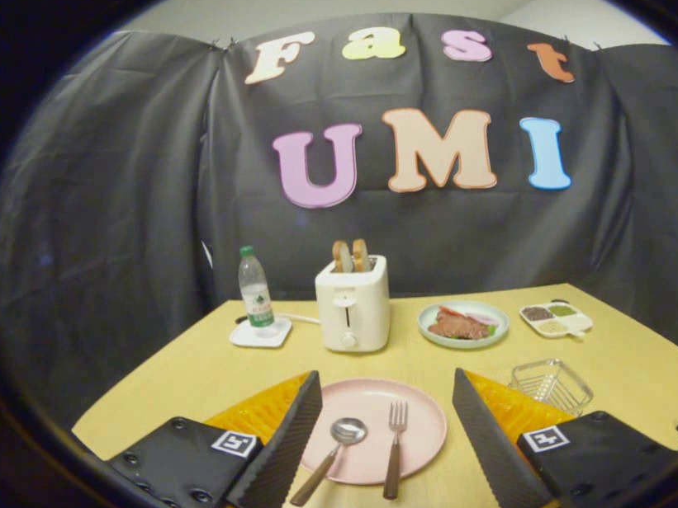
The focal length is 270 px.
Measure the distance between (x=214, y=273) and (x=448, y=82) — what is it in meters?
1.145

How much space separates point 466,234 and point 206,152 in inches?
39.91

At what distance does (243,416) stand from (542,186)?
3.282 ft

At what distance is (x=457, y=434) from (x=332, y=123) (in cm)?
96.5

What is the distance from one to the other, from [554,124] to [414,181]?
615mm

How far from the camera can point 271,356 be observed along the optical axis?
508 millimetres

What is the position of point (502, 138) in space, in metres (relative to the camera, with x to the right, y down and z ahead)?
(0.513, -0.457, 0.698)

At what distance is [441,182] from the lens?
2.540ft

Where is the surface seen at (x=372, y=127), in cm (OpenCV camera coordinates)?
(9.0, -47.2, 78.5)

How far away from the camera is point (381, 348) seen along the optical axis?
0.501 meters

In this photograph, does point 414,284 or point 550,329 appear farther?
point 414,284

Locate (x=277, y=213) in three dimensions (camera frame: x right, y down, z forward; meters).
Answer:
(-0.214, -0.159, 0.900)

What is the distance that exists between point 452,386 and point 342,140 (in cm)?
82.8

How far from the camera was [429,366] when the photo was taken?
413mm

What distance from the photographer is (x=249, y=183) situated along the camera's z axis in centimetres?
89.8

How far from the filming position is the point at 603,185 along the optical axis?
0.600m

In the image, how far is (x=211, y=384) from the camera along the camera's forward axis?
40.6cm

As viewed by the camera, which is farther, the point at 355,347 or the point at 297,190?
the point at 297,190

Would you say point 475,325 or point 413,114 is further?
point 413,114

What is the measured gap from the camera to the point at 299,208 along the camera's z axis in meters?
0.883

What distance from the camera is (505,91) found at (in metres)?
0.653
